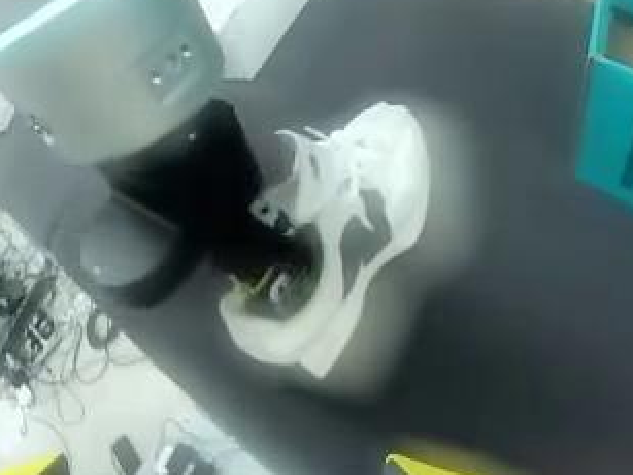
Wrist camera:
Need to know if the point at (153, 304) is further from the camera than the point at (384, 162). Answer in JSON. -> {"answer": false}
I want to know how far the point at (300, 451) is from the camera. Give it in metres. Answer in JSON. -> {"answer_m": 0.366}
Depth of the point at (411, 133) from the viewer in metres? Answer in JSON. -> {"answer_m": 0.413}
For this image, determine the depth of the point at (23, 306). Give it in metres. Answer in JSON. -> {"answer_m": 1.687}
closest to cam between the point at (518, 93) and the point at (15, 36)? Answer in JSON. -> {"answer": "point at (15, 36)"}
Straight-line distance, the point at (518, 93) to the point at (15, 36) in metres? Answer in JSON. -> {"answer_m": 0.484}
